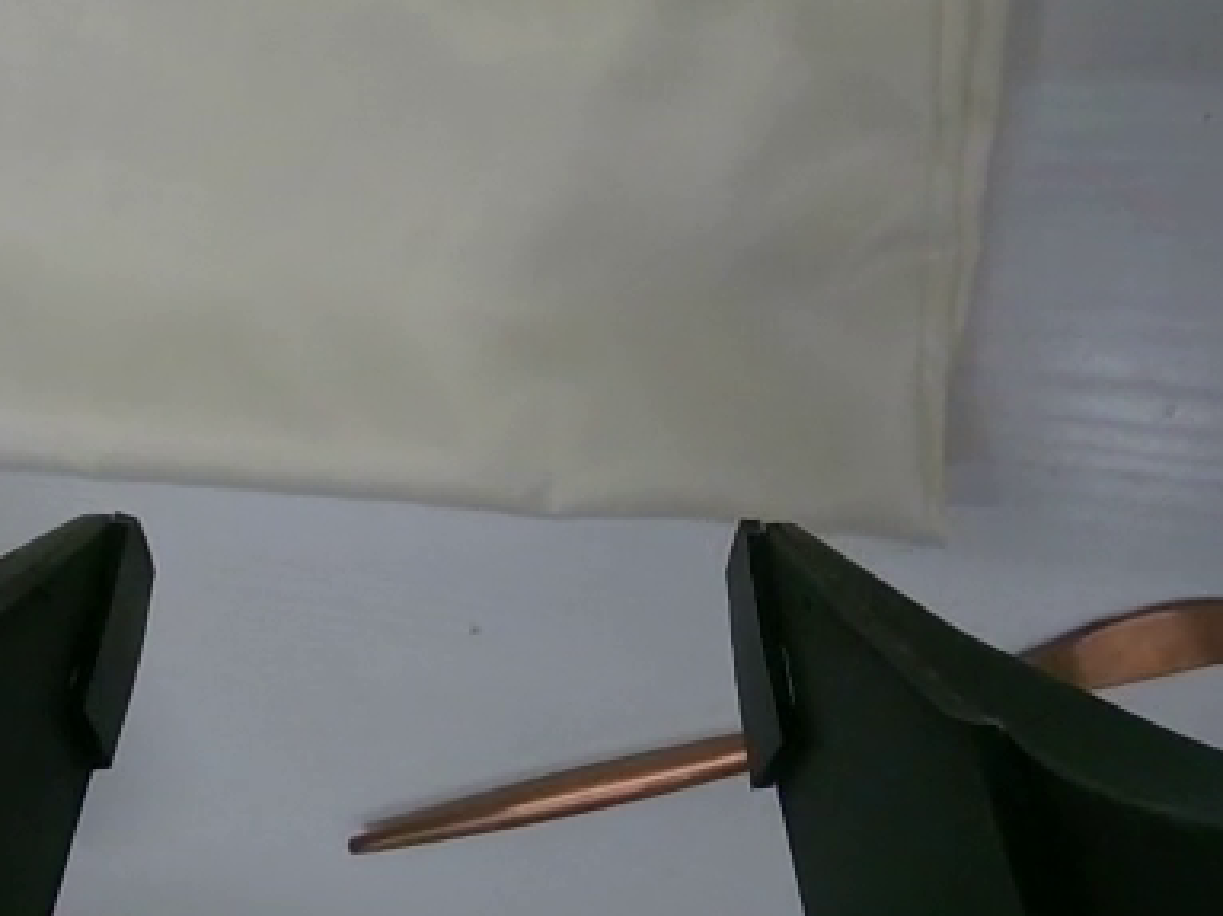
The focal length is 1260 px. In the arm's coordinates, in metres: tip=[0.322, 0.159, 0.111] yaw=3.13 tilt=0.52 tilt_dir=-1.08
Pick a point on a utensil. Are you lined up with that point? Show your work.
Utensil: at (1195, 633)
Spot straight below the gripper: (588, 295)
Offset right in the image ≈ 0.115 m
Offset up in the image ≈ -0.059 m
Image right, in the arm's axes = (cos(yaw), sin(yaw)) = (cos(3.13), sin(3.13)) = (-1.000, 0.012)
Image up, in the arm's axes = (-sin(yaw), cos(yaw)) = (-0.012, -1.000)
Move = offset right * image right + offset up * image up = 0.115 * (-1.000, 0.012) + (-0.059) * (-0.012, -1.000) = (-0.114, 0.060) m
Target = tip + move = (0.322, 0.159) + (-0.114, 0.060) = (0.208, 0.219) m
Length of the move = sqrt((-0.114)^2 + 0.060^2) = 0.129 m
Lined up (within 0.02 m)? 0.129 >= 0.02, so no
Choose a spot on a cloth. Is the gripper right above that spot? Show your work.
Cloth: at (394, 62)
Spot straight below the gripper: (588, 295)
Offset right in the image ≈ -0.036 m
Offset up in the image ≈ 0.041 m
Image right, in the arm's axes = (cos(yaw), sin(yaw)) = (cos(3.13), sin(3.13)) = (-1.000, 0.012)
Image up, in the arm's axes = (-sin(yaw), cos(yaw)) = (-0.012, -1.000)
Move = offset right * image right + offset up * image up = -0.036 * (-1.000, 0.012) + 0.041 * (-0.012, -1.000) = (0.036, -0.041) m
Target = tip + move = (0.322, 0.159) + (0.036, -0.041) = (0.358, 0.118) m
Length of the move = sqrt(0.036^2 + (-0.041)^2) = 0.055 m
Lined up (within 0.02 m)? 0.055 >= 0.02, so no
